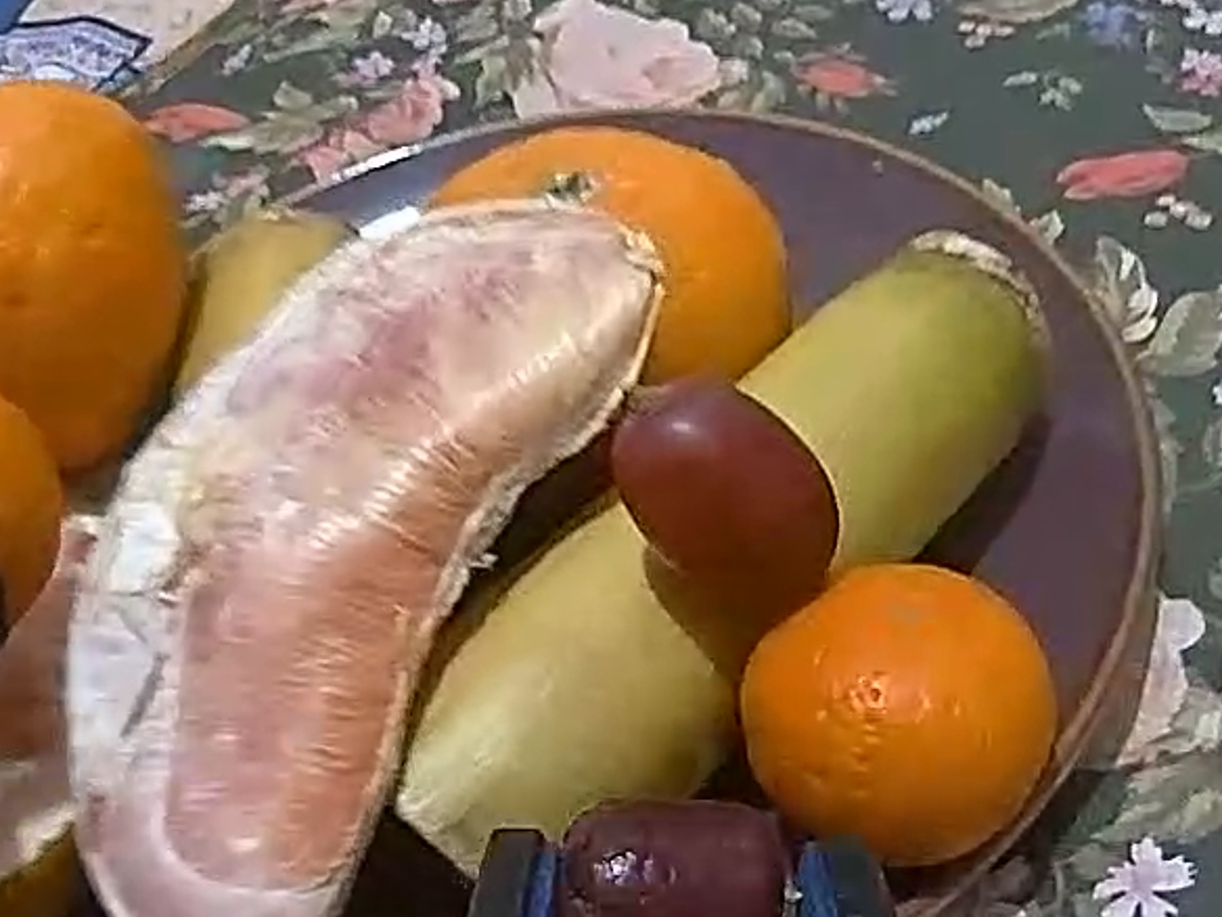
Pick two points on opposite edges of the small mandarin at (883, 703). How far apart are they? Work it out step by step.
Real span: about 3.4 cm
Endpoints: (753, 651), (1048, 769)
Apparent span = sqrt((1048 - 753)^2 + (769 - 651)^2) = 318 px
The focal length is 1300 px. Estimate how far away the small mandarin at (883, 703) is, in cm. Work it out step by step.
Distance from the camera = focal length * real span / apparent span = 1300 * 3.4 / 318 = 13.9 cm
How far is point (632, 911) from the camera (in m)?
0.118
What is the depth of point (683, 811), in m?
0.125
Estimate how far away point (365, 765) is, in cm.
12.9
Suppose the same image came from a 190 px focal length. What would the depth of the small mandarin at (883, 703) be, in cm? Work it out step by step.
Distance from the camera = focal length * real span / apparent span = 190 * 3.4 / 318 = 2.0 cm
